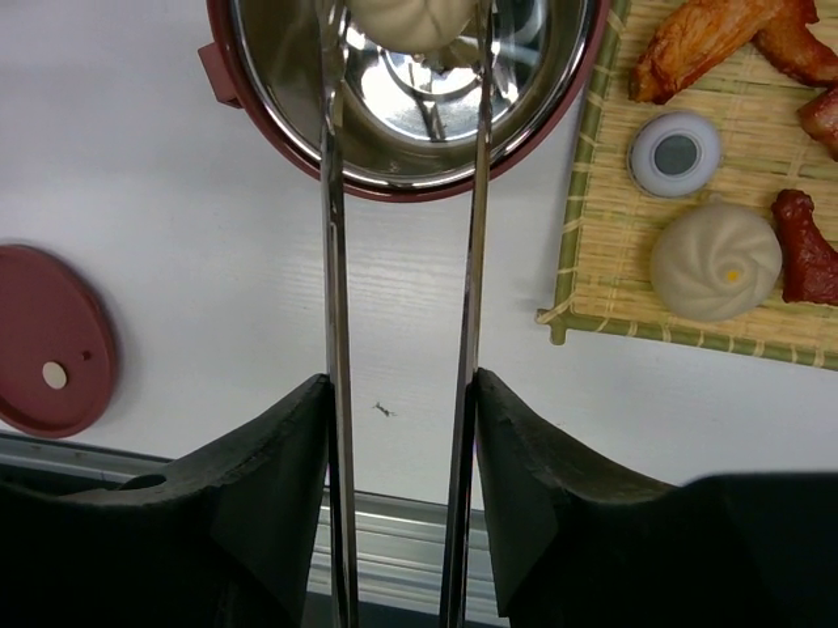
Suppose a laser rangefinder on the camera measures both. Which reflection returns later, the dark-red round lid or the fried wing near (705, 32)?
The dark-red round lid.
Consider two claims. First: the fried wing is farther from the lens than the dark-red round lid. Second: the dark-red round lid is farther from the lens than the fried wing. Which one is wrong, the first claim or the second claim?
The first claim.
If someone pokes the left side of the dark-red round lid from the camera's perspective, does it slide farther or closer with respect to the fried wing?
Closer.
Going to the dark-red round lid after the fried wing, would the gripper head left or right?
Left.
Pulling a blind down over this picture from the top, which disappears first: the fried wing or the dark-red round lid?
The fried wing.
